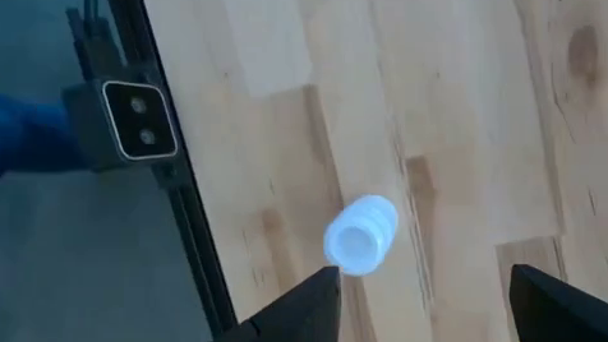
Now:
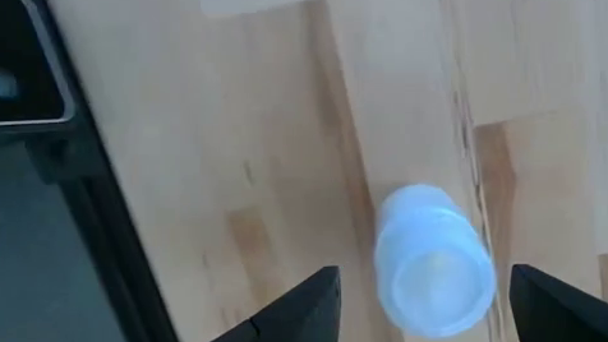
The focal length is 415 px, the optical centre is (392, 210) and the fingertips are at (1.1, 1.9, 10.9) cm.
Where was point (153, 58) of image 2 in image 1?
[221, 118]
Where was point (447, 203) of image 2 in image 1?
[390, 208]
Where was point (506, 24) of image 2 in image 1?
[424, 98]
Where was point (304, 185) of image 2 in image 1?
[303, 193]
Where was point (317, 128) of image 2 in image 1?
[311, 160]
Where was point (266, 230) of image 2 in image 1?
[281, 219]
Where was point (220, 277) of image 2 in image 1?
[252, 247]
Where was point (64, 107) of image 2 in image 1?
[174, 147]
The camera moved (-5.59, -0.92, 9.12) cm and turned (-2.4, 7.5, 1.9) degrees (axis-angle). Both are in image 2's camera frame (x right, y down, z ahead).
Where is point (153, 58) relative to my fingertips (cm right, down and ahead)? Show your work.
In image 1: (221, 118)
Lens distortion: small
With the camera's turn undone = (221, 118) rotated by (2.4, -7.5, -1.9) degrees = (148, 100)
Shift in y = 100 − 58 = 42 px
Pixels from centre = 100 − 210 = -110 px
Depth = (focal length × move down − pixels from centre × move ahead) ÷ shift = (415 × (-0.92) − (-110) × 9.12) ÷ 42 = (-381.8 − (-1003.2)) ÷ 42 = 621.4 ÷ 42 = 14.8 cm
Right of the camera ≈ -8.7 cm
Down from the camera ≈ -5.5 cm
From the fingertips = (right, down, depth) − fingertips = (-8.7, -5.5, 14.8) − (1.1, 1.9, 10.9) = (-9.8, -7.4, 3.9) cm
Between the fingers? no
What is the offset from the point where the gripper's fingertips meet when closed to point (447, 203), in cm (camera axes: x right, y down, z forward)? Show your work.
In image 1: (390, 208)
Lens distortion: small
With the camera's turn undone = (390, 208) rotated by (2.4, -7.5, -1.9) degrees = (335, 191)
Shift in x = 335 − 447 = -112 px
Pixels from centre = 335 − 392 = -57 px
Depth = (focal length × move right − pixels from centre × move ahead) ÷ shift = (415 × (-5.59) − (-57) × 9.12) ÷ (-112) = (-2319.85 − (-519.84)) ÷ (-112) = -1800.01 ÷ (-112) = 16.1 cm
Right of the camera = (x − centre x) × depth ÷ focal length = (447 − 392) × 16.1 ÷ 415 = 2.1 cm
Down from the camera = (y − centre y) × depth ÷ focal length = (203 − 210) × 16.1 ÷ 415 = -0.3 cm
From the fingertips = (right, down, depth) − fingertips = (2.1, -0.3, 16.1) − (1.1, 1.9, 10.9) = (1.0, -2.2, 5.2) cm
Between the fingers? no
